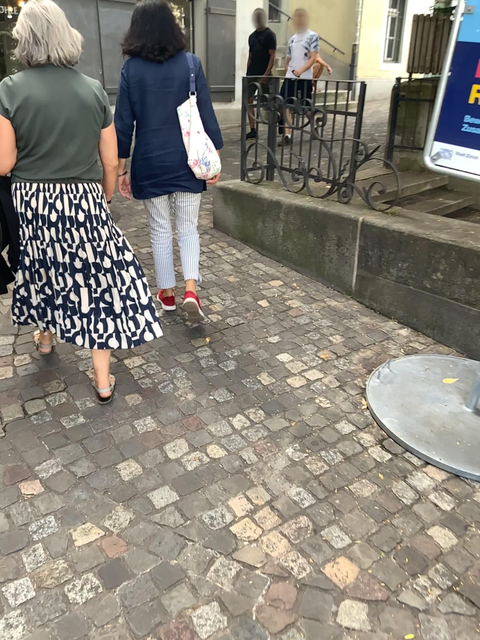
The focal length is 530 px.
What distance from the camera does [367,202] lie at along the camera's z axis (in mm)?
3525

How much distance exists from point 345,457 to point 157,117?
6.20 feet

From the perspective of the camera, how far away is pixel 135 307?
2.35 meters

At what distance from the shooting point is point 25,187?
7.15ft

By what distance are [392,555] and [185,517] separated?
713 mm

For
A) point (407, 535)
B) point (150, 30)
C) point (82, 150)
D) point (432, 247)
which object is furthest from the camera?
point (432, 247)

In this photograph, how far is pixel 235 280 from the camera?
3738 millimetres

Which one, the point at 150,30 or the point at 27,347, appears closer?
the point at 150,30

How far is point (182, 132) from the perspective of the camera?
2752mm

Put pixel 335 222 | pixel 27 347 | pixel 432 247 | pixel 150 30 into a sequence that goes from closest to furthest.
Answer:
pixel 150 30
pixel 27 347
pixel 432 247
pixel 335 222

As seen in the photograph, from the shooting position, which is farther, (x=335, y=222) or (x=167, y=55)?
(x=335, y=222)

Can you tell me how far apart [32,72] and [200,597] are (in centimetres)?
199

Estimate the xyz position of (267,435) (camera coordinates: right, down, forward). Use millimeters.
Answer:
(123, 528, 2303)

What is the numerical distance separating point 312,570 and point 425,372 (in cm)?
138

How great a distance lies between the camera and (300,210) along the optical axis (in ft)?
12.5

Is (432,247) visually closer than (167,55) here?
No

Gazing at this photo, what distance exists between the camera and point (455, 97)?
2.19m

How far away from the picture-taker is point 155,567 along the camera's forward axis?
66.2 inches

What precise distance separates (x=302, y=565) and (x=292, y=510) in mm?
229

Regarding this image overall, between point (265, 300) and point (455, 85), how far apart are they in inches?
67.5

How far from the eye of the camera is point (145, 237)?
14.9ft

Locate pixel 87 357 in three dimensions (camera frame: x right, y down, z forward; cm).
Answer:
(-73, 21, 255)

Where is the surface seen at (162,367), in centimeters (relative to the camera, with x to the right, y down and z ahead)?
(-39, 28, 273)
